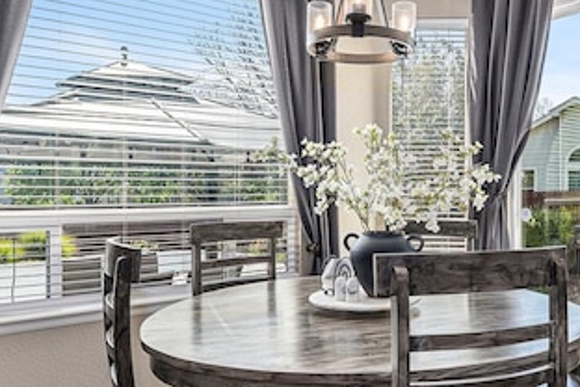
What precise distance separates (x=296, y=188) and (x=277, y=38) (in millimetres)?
889

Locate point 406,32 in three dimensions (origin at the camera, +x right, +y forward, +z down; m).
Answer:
(0.43, 2.22, -0.59)

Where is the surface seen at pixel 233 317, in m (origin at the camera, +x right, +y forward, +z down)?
(-0.18, 2.14, 0.41)

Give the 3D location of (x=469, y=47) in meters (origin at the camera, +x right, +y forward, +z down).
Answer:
(1.23, 4.13, -1.00)

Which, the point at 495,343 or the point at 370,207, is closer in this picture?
the point at 495,343

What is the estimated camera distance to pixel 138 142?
11.4 feet

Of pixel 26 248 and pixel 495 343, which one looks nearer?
pixel 495 343

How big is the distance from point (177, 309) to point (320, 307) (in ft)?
1.67

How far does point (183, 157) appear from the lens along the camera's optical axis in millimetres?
3595

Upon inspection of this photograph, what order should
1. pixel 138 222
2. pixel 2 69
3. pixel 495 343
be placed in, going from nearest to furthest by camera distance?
pixel 495 343 → pixel 2 69 → pixel 138 222

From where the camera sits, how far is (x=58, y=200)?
3.25 metres

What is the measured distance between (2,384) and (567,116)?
3.37 metres

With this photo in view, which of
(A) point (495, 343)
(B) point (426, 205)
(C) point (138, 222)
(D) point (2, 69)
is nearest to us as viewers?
(A) point (495, 343)

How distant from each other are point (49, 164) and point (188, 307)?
132cm

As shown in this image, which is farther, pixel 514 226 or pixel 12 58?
pixel 514 226

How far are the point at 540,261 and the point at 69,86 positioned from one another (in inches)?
102

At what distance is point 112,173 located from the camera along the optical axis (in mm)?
3392

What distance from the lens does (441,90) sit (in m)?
4.23

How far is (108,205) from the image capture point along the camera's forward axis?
133 inches

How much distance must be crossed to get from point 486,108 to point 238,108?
62.7 inches

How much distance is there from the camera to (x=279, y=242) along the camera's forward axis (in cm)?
399

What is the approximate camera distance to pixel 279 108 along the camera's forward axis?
3.68m

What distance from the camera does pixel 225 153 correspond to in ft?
12.3
